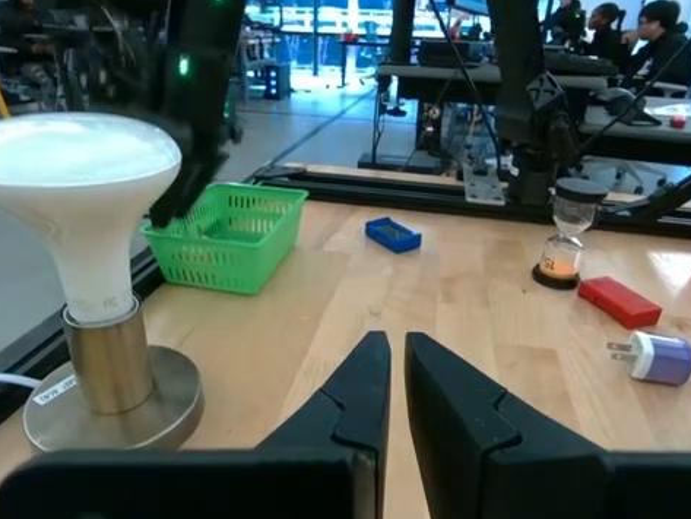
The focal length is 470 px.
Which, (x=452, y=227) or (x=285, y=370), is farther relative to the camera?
(x=452, y=227)

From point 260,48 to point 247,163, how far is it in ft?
5.581

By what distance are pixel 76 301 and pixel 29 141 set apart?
0.083m

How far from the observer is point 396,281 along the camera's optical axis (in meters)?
0.459

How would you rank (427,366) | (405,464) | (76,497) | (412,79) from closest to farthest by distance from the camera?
1. (76,497)
2. (427,366)
3. (405,464)
4. (412,79)

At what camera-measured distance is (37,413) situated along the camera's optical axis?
0.265 metres

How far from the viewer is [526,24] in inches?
20.19

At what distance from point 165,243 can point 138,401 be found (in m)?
0.169

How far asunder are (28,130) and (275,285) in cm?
26.5

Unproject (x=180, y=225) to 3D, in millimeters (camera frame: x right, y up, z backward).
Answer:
(-161, 33, -463)

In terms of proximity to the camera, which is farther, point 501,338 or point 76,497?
point 501,338

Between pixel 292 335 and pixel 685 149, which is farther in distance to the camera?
pixel 685 149

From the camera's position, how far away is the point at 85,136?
0.681 feet

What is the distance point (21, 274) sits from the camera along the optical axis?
2.096m

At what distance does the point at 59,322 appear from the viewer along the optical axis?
0.352 metres

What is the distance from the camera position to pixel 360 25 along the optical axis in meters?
4.178

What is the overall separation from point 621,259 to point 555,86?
219 millimetres

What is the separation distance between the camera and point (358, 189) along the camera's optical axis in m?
0.656

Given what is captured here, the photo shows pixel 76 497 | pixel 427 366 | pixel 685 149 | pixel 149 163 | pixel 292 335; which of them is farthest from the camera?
pixel 685 149

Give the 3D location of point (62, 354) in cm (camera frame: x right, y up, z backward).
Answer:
(-19.7, -6.6, -32.8)

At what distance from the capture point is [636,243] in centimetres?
56.1

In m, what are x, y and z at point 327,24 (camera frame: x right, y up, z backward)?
(-0.157, 2.104, -4.245)
